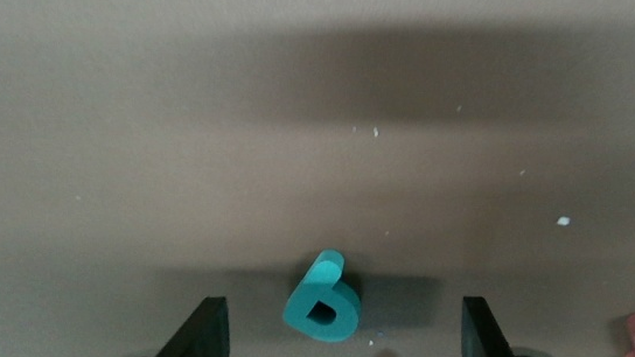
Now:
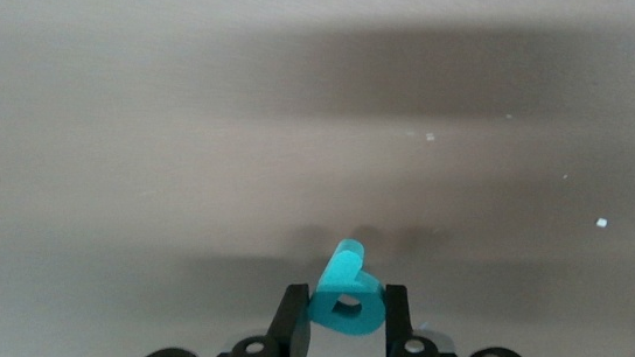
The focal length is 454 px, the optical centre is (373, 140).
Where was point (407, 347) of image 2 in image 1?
on the gripper
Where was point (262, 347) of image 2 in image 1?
on the gripper
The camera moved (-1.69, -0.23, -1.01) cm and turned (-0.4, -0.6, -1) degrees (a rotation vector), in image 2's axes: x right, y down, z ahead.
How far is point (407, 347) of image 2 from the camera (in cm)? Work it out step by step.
In image 1: it moves with the camera, so can't triangulate
Depth ≈ 11.6 cm
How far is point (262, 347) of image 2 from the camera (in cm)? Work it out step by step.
In image 1: it moves with the camera, so can't triangulate
Depth ≈ 11.7 cm
